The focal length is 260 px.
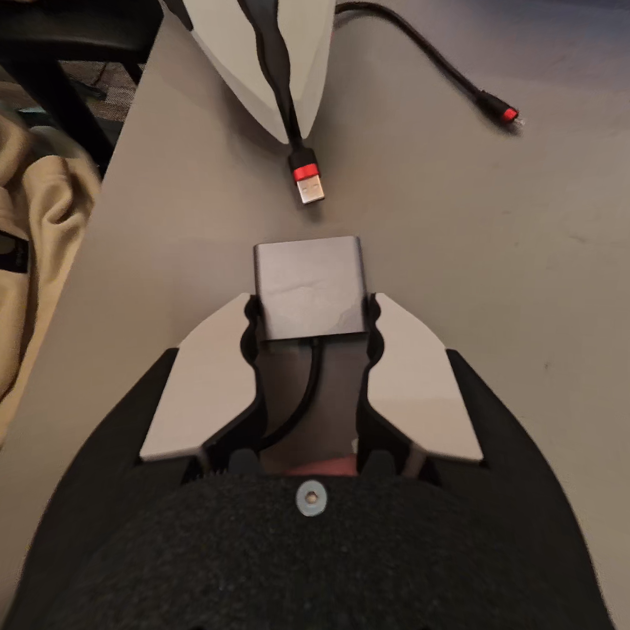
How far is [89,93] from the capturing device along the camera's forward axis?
41.50 inches

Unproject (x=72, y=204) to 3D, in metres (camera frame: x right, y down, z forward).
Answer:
(-0.246, -0.112, 0.268)

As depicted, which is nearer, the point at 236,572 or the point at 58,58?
the point at 236,572

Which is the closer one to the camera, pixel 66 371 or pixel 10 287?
pixel 66 371

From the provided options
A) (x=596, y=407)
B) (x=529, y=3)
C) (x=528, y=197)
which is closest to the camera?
(x=596, y=407)

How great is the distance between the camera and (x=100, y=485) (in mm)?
54

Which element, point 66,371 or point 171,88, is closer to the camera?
point 66,371

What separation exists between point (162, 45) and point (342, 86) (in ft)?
0.40

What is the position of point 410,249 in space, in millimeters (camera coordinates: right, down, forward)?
(55, -37, 151)

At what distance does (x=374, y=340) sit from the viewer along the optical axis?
10.2 centimetres

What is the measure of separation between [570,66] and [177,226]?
0.27 m

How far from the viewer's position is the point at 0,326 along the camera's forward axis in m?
0.22

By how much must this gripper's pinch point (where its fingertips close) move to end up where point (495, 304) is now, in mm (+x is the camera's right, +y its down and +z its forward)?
(100, 4, 2)

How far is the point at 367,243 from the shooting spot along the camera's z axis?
0.497 feet

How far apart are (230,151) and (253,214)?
0.04 meters

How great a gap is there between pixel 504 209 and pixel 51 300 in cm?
36.0

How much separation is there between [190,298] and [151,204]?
0.06 meters

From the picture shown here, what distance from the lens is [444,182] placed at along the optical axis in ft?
0.52

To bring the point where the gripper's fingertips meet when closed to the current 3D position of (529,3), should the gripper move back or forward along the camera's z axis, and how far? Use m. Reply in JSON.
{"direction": "forward", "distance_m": 0.036}

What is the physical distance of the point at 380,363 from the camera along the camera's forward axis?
8.4cm

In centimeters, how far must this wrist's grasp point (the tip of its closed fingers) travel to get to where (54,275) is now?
25.7

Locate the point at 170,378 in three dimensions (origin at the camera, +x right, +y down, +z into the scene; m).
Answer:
(-0.043, 0.019, 0.078)

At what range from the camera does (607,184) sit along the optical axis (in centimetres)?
15.7

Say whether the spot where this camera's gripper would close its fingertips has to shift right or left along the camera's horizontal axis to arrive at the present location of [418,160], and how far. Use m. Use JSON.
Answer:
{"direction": "right", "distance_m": 0.064}

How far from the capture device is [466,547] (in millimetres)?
43

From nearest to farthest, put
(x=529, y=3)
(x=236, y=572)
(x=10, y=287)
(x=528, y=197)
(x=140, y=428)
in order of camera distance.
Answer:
(x=236, y=572)
(x=140, y=428)
(x=528, y=197)
(x=529, y=3)
(x=10, y=287)

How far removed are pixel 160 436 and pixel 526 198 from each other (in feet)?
0.69
